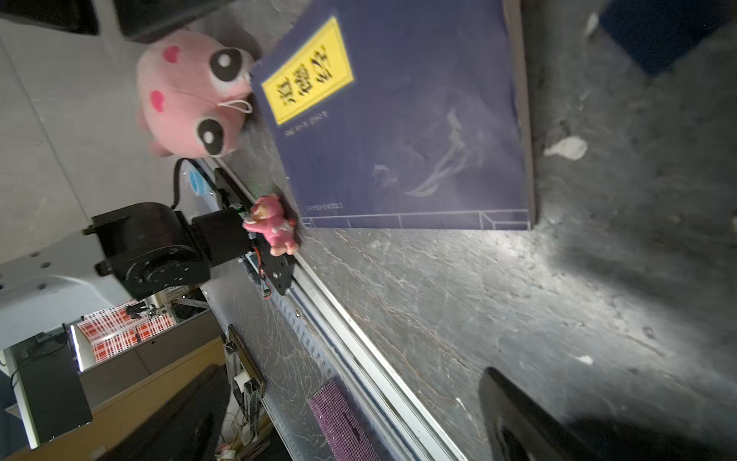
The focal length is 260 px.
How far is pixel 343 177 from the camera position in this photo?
181 millimetres

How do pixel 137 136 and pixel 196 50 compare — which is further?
pixel 137 136

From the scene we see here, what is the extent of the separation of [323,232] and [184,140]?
0.496 ft

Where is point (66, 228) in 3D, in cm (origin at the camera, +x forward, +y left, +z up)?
(48.1, 53.7, 0.2)

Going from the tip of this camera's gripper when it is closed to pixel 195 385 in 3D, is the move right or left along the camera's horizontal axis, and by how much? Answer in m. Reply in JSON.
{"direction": "left", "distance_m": 0.048}

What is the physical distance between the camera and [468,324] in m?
0.160

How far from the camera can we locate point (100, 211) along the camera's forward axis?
1.649ft

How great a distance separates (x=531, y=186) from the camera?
0.112 meters

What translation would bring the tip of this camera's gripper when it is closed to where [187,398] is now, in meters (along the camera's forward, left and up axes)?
(-0.019, 0.048, 0.004)

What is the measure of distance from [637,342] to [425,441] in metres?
0.190

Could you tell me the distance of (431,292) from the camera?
0.570 feet

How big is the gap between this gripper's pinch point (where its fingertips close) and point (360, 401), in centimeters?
23.2

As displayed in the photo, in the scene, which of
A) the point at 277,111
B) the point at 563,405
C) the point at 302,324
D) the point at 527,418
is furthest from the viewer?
the point at 302,324

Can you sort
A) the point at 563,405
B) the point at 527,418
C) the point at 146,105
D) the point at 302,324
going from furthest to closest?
the point at 302,324, the point at 146,105, the point at 563,405, the point at 527,418

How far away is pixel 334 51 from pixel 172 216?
23.4 centimetres

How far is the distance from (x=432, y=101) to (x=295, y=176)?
139 mm

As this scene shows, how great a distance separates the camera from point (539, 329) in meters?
0.131

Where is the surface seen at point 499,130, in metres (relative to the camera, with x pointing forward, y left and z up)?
(0.107, -0.060, 0.039)

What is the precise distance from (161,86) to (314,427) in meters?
0.485

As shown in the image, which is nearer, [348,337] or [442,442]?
[442,442]

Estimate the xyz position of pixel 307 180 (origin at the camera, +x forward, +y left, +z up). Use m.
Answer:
(0.215, 0.040, 0.038)

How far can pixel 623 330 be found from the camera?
10.7cm

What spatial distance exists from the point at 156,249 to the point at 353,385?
0.778ft

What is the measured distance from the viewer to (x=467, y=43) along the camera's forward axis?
102 mm

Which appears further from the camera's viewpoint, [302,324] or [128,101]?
[128,101]

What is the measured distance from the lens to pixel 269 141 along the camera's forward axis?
0.268 m

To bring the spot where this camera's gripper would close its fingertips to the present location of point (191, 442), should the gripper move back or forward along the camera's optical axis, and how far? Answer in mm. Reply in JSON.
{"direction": "back", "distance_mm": 18}
